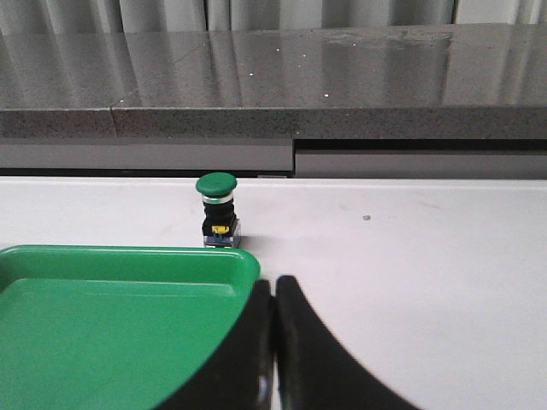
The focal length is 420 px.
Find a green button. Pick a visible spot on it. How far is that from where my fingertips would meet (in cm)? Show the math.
Where the fingertips would meet: at (281, 310), depth: about 11.7 cm
Green button: at (217, 184), depth: about 38.4 cm
Forward = object depth - fingertip depth = 38.4 - 11.7 = 26.7 cm
Right of the fingertips: about -5.2 cm
Down from the fingertips: about -4.2 cm
Distance = sqrt(forward^2 + right^2 + down^2) = sqrt(26.7^2 + (-5.2)^2 + (-4.2)^2) = 27.5 cm
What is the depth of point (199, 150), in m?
0.556
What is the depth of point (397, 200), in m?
0.495
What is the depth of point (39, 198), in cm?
52.9
